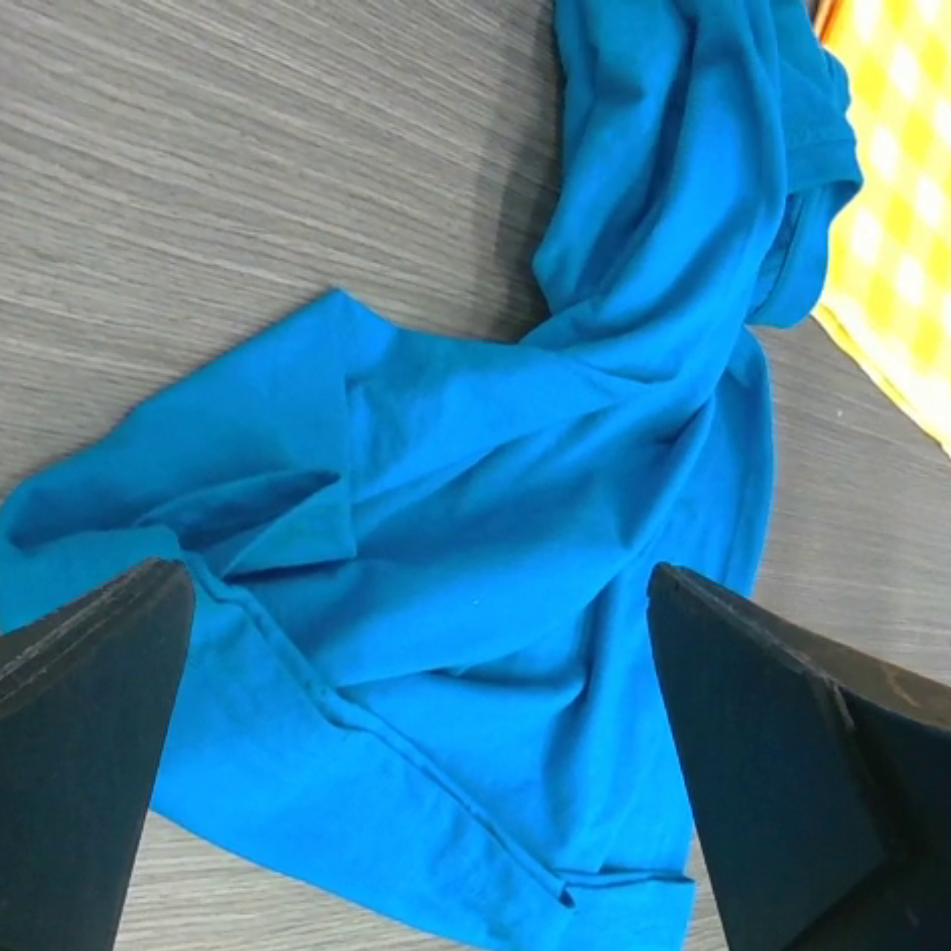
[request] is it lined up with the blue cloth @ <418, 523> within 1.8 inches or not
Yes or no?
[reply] no
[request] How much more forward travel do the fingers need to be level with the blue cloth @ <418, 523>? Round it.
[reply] 3 inches
